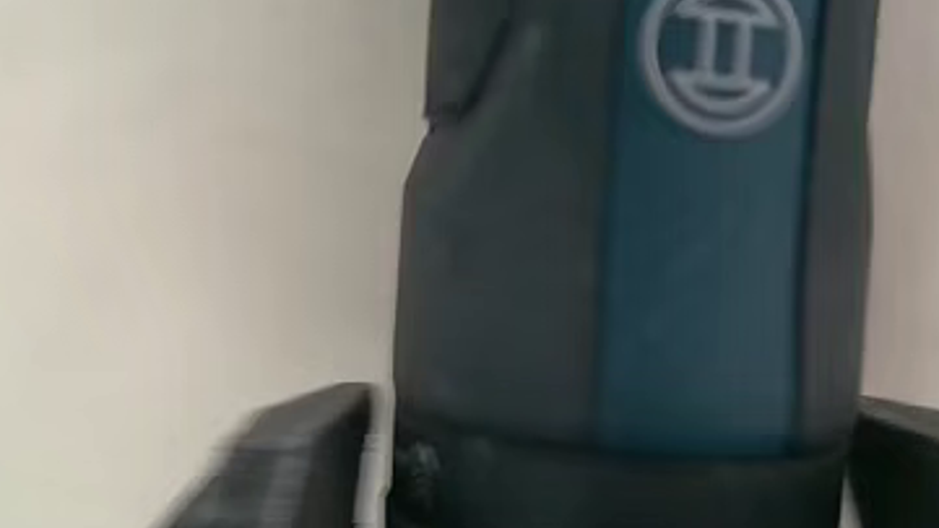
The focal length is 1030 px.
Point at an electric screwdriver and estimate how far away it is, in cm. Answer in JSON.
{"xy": [630, 303], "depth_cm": 7.3}
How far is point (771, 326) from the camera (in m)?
0.076
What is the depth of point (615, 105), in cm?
7.2
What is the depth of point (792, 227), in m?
0.076
